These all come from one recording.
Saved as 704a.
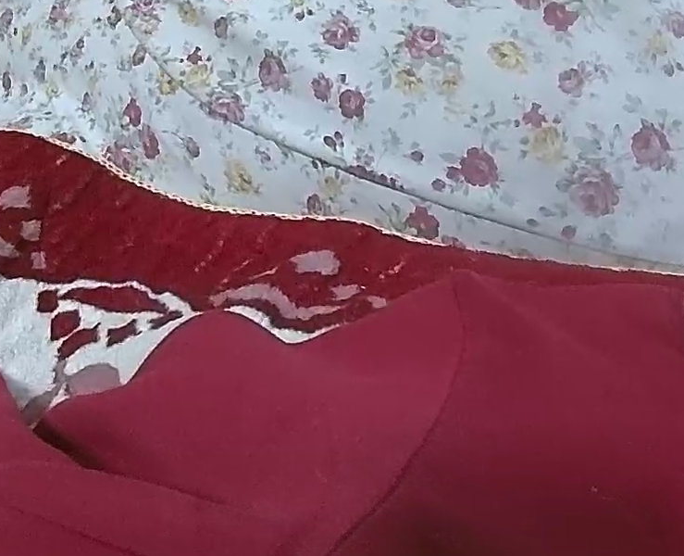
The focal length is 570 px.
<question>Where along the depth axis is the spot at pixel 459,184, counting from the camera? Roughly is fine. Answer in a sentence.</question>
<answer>In camera coordinates, the spot at pixel 459,184 has a depth of 14 inches.</answer>
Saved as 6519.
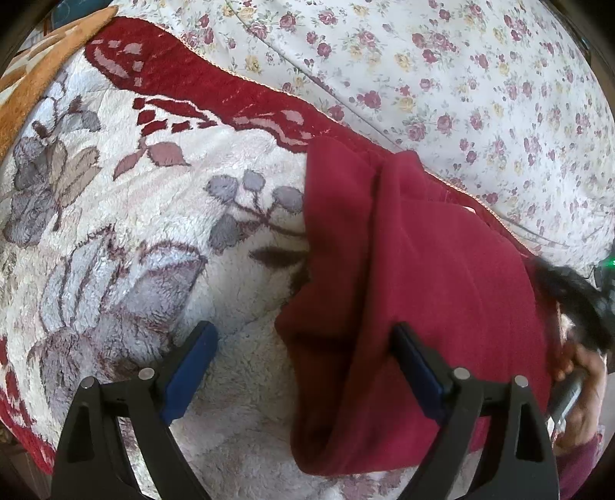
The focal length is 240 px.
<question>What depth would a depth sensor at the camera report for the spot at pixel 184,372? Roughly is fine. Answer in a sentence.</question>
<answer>The spot at pixel 184,372 appears at a camera distance of 3 inches.</answer>
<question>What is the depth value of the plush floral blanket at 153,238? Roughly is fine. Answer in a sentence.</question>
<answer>The z-distance from the camera to the plush floral blanket at 153,238 is 4 inches.</answer>
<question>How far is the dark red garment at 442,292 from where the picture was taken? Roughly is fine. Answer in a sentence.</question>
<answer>From the lens, the dark red garment at 442,292 is about 5 inches away.</answer>
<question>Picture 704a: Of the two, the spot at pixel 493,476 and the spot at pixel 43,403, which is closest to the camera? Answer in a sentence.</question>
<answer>In the depth comparison of the spot at pixel 493,476 and the spot at pixel 43,403, the closer one is the spot at pixel 493,476.</answer>
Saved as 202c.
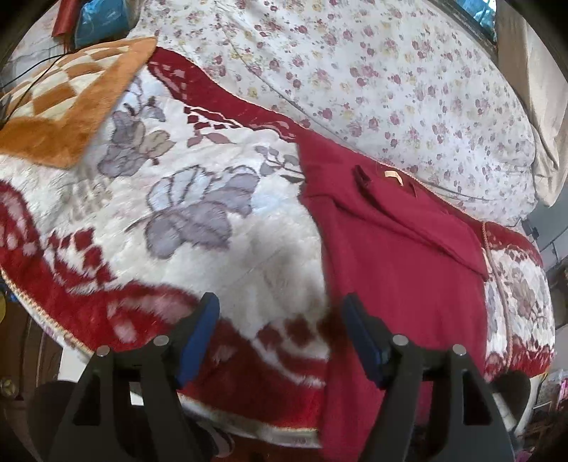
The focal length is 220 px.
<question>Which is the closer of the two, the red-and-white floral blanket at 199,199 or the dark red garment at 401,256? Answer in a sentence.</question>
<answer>Comparing the red-and-white floral blanket at 199,199 and the dark red garment at 401,256, the smaller distance from the camera belongs to the red-and-white floral blanket.</answer>
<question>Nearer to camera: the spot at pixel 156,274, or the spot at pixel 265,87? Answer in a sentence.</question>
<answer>Of the spot at pixel 156,274 and the spot at pixel 265,87, nearest the camera position is the spot at pixel 156,274.</answer>
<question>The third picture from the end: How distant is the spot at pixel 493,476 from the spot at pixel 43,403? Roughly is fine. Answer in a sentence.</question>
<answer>The distance of the spot at pixel 43,403 from the spot at pixel 493,476 is about 9 inches.</answer>
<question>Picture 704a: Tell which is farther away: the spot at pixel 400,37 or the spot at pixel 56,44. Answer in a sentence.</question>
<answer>In terms of distance to the camera, between the spot at pixel 400,37 and the spot at pixel 56,44 the larger belongs to the spot at pixel 56,44.</answer>
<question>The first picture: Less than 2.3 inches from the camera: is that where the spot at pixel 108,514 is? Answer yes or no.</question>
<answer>no</answer>
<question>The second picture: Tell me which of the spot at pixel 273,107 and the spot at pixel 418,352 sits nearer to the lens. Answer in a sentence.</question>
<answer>Between the spot at pixel 273,107 and the spot at pixel 418,352, the one closer to the camera is the spot at pixel 418,352.</answer>
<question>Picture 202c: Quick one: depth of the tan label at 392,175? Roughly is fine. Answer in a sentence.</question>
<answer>Measured from the camera, the tan label at 392,175 is 15 inches away.</answer>
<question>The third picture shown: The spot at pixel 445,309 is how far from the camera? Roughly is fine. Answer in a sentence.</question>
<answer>The camera sees the spot at pixel 445,309 at a depth of 9 inches.</answer>
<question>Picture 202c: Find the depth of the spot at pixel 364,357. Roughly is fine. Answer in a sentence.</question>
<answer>The spot at pixel 364,357 is at a depth of 3 inches.</answer>
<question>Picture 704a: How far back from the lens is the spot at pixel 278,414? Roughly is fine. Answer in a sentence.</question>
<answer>Looking through the camera, the spot at pixel 278,414 is about 7 inches away.</answer>
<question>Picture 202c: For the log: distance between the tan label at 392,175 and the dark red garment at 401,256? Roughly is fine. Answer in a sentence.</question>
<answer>Going straight from the tan label at 392,175 to the dark red garment at 401,256 covers 9 inches.</answer>
